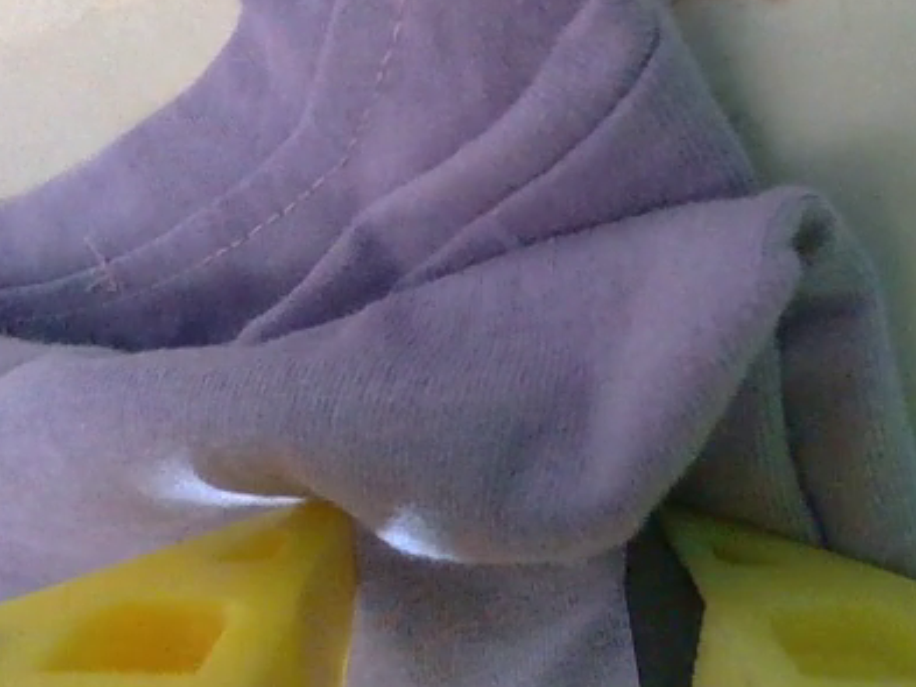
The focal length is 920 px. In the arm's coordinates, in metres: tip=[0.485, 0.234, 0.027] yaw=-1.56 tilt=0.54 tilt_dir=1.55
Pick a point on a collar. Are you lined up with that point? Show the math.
Collar: pixel (290, 5)
Where the gripper would land: (500, 546)
Offset right in the picture ≈ -0.026 m
Offset up in the picture ≈ 0.051 m
Picture right, in the arm's axes = (cos(yaw), sin(yaw)) = (cos(-1.56), sin(-1.56)) = (0.011, -1.000)
Picture up, in the arm's axes = (-sin(yaw), cos(yaw)) = (1.000, 0.011)
Move = offset right × picture right + offset up × picture up = -0.026 × (0.011, -1.000) + 0.051 × (1.000, 0.011) = (0.051, 0.027) m
Goal = tip + move = (0.485, 0.234) + (0.051, 0.027) = (0.536, 0.261) m
Length of the move = √(0.051² + 0.027²) = 0.058 m
Lined up (within 0.02 m)? 0.058 ≥ 0.02, so no
